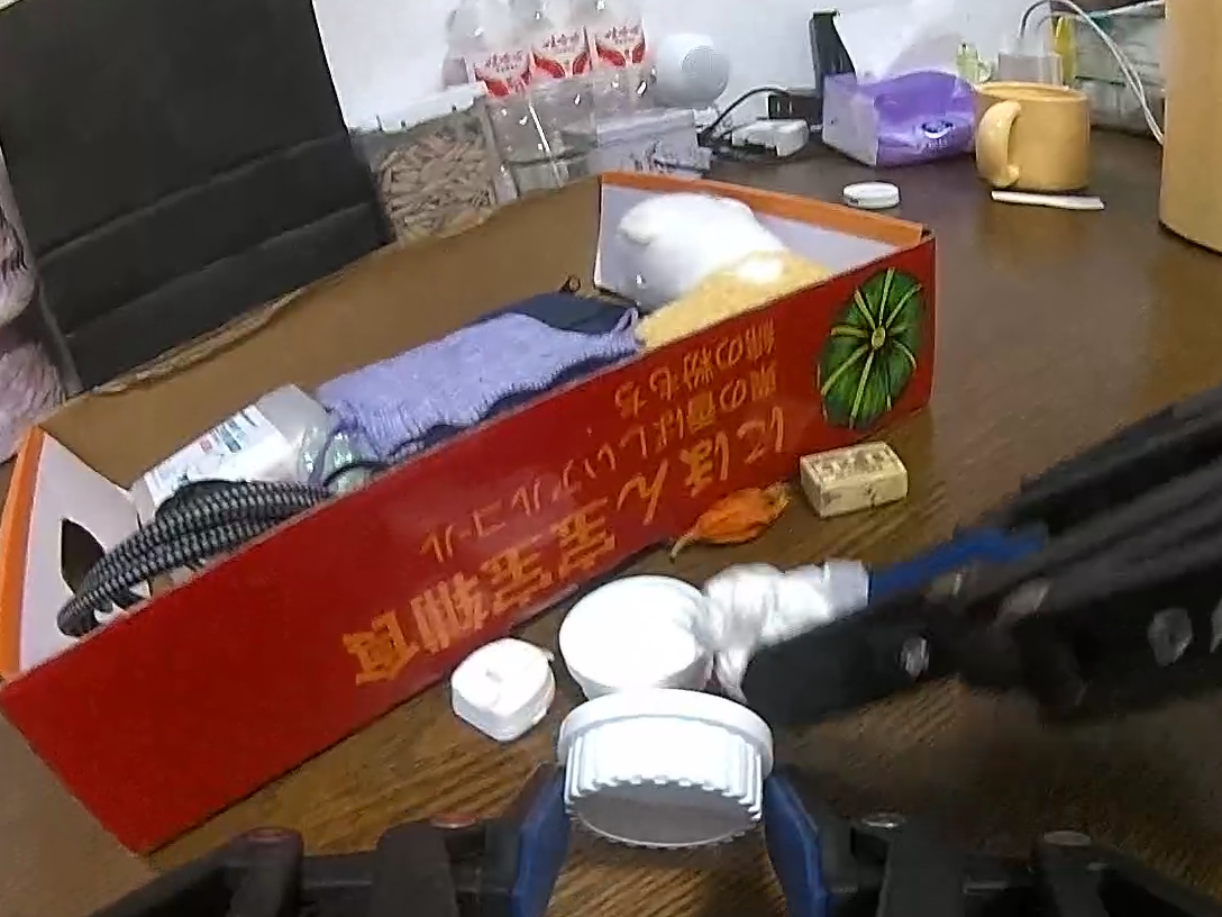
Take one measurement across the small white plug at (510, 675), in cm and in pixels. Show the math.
Actual span ≈ 2.8 cm
Edge pixels: (477, 729), (531, 643)
Apparent span = sqrt((531 - 477)^2 + (729 - 643)^2) = 102 px
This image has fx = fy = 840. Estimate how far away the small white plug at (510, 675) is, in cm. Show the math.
Depth = focal length * actual span / apparent span = 840 * 2.8 / 102 = 23.1 cm
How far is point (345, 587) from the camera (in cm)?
19.7
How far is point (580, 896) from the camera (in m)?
0.178
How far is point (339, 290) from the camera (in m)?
0.370
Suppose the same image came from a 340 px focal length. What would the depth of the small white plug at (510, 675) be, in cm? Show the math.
Depth = focal length * actual span / apparent span = 340 * 2.8 / 102 = 9.3 cm
